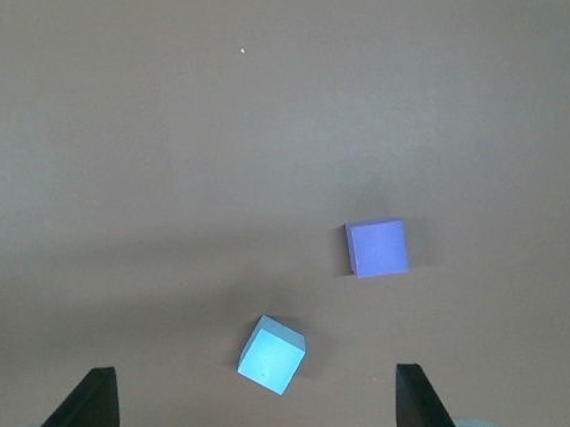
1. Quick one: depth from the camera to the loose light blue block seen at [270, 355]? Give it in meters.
Looks like 0.552 m.
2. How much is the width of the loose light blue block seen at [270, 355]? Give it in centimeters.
It measures about 6.6 cm.
